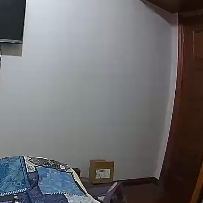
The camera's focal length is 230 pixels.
From the camera, how far is pixel 39,143? (in cm)
about 181 cm

How far does the camera sit from pixel 126,146? (in cm)
about 232 cm

From the camera, how far is pixel 134,115? (in cm)
about 234 cm

For this photo, is pixel 111,150 or pixel 18,112 closer to the camera?
pixel 18,112

Between pixel 119,192 and pixel 156,112, which is further from where the shot was taken?
pixel 156,112

